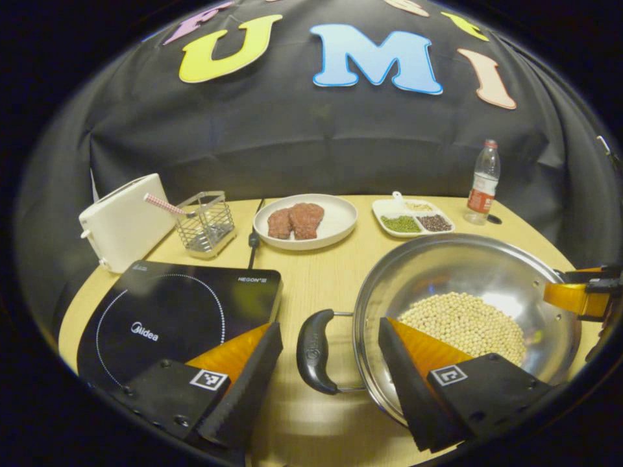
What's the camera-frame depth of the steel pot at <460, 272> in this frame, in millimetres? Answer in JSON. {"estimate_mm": 223}
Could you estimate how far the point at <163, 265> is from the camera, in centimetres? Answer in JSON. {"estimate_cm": 27.3}
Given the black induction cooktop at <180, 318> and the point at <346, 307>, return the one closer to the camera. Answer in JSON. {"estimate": "black induction cooktop at <180, 318>"}
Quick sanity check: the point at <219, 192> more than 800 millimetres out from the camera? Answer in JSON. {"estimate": false}
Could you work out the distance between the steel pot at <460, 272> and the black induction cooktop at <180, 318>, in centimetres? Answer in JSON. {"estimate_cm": 35.7}
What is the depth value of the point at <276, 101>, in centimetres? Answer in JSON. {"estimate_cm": 44.2}
